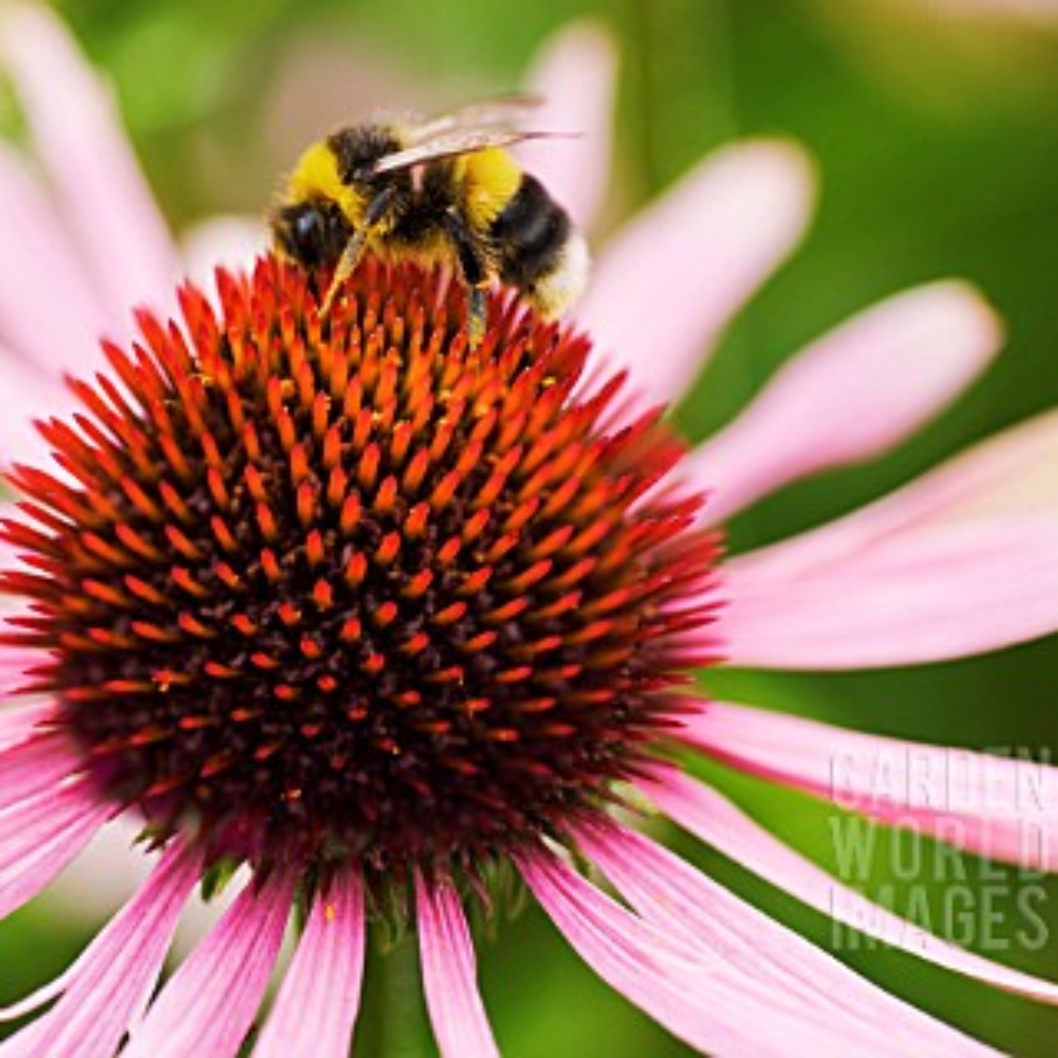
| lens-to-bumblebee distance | 18 cm. |
